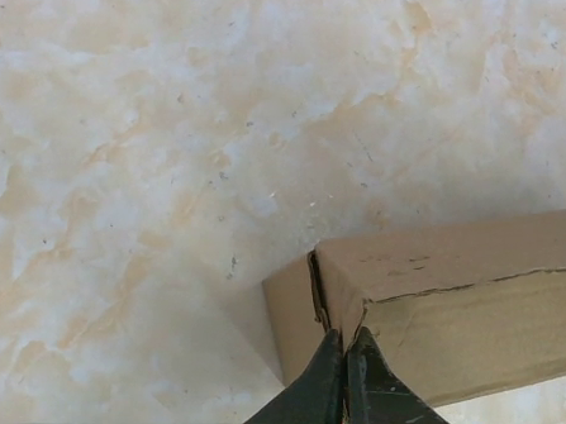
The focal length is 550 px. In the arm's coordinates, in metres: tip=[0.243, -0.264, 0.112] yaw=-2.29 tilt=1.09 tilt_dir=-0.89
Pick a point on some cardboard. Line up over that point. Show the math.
Cardboard: at (513, 301)
Going straight down, the gripper lands at: (284, 354)
Offset right in the picture ≈ 0.058 m
Offset up in the picture ≈ 0.014 m
Picture right, in the arm's axes = (cos(yaw), sin(yaw)) = (cos(-2.29), sin(-2.29)) = (-0.659, -0.752)
Picture up, in the arm's axes = (-sin(yaw), cos(yaw)) = (0.752, -0.659)
Move = offset right * picture right + offset up * picture up = 0.058 * (-0.659, -0.752) + 0.014 * (0.752, -0.659) = (-0.028, -0.053) m
Goal = tip + move = (0.243, -0.264) + (-0.028, -0.053) = (0.215, -0.317) m
Length of the move = sqrt((-0.028)^2 + (-0.053)^2) = 0.060 m
Lined up before the move (within 0.02 m)? 0.060 >= 0.02, so no
